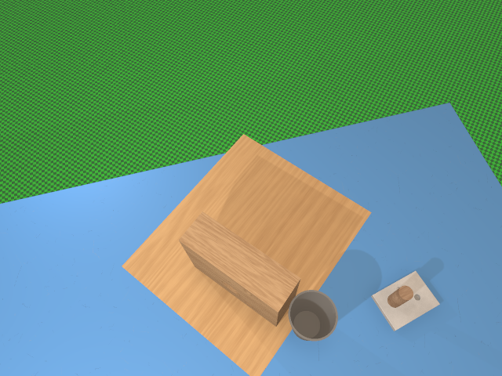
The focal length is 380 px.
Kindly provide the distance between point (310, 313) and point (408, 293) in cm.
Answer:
17.1
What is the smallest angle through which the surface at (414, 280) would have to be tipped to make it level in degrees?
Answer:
0
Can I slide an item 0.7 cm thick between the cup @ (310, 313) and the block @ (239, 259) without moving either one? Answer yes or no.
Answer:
No.
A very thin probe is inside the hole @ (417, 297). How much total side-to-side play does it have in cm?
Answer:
1.1
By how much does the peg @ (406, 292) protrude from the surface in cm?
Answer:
6.8
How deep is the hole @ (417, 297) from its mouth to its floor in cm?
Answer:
0.7
